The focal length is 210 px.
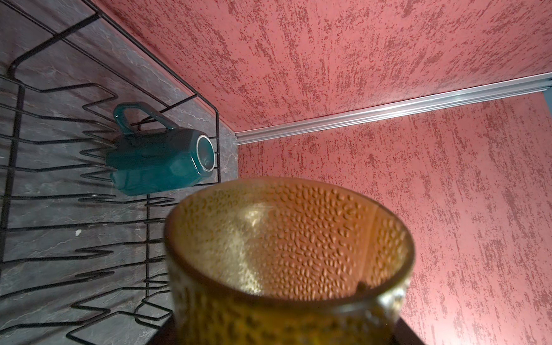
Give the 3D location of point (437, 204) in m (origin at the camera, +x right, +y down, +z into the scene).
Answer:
(0.475, 0.089, 0.602)

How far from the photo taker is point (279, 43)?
0.402 metres

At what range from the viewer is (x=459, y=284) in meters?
0.554

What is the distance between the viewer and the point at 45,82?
0.241m

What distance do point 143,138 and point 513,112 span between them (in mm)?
932

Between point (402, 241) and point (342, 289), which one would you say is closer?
point (402, 241)

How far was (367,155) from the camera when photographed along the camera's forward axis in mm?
679

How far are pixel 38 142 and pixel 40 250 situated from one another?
104 mm

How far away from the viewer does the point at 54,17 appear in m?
0.260

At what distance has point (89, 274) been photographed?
260 millimetres

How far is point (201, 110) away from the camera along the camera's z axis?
1.790ft

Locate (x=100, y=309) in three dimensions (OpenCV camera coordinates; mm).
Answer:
(-219, 161, 267)

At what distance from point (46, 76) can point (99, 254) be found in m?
0.203

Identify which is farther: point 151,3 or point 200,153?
point 151,3

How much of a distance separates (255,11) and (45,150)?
327 mm

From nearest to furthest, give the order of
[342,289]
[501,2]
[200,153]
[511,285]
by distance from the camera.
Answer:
1. [342,289]
2. [200,153]
3. [501,2]
4. [511,285]

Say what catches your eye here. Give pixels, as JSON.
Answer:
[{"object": "brown cup", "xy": [289, 248]}]

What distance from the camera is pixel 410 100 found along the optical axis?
0.644m
